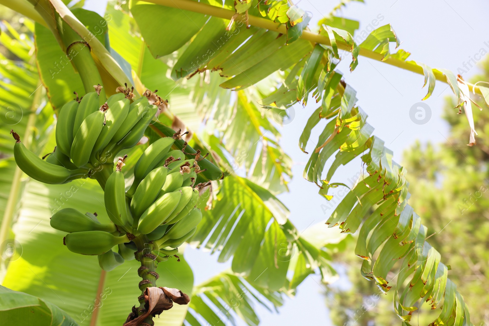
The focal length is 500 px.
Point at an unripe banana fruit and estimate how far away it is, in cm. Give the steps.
Pixel: (43, 167)
Edge pixels: (13, 155), (85, 176)
Apparent span = sqrt((85 - 13)^2 + (176 - 155)^2) = 75 px
Actual span ≈ 14.3 cm
Depth = focal length * actual span / apparent span = 500 * 14.3 / 75 = 95.3 cm
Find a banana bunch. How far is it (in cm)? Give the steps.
Pixel: (139, 208)
Edge pixels: (72, 251), (199, 170)
Apparent span = sqrt((199 - 72)^2 + (251 - 170)^2) = 151 px
Actual span ≈ 28.4 cm
Depth = focal length * actual span / apparent span = 500 * 28.4 / 151 = 94.0 cm
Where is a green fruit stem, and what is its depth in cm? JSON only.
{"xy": [144, 282], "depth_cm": 86.0}
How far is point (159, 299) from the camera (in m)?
0.83
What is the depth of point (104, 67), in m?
1.16
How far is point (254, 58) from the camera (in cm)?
124.5
